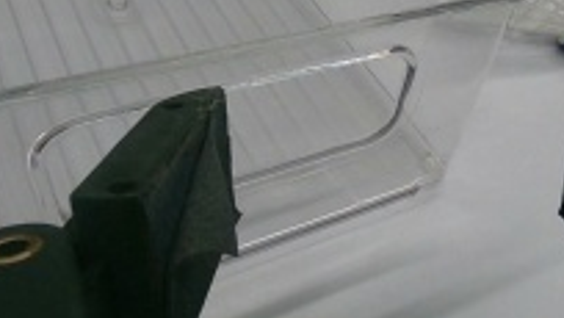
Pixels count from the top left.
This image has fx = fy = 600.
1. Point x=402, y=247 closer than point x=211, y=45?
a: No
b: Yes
b: Yes
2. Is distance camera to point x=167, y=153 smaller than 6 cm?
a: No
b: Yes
a: No
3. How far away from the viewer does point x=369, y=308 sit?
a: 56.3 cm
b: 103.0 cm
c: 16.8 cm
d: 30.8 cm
c: 16.8 cm
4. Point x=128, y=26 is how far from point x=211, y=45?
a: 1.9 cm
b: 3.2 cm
b: 3.2 cm
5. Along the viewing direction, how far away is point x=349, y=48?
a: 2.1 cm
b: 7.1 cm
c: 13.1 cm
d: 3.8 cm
c: 13.1 cm
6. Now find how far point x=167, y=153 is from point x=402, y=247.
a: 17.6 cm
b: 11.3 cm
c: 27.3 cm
b: 11.3 cm
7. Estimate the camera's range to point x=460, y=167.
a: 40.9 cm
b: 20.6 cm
b: 20.6 cm
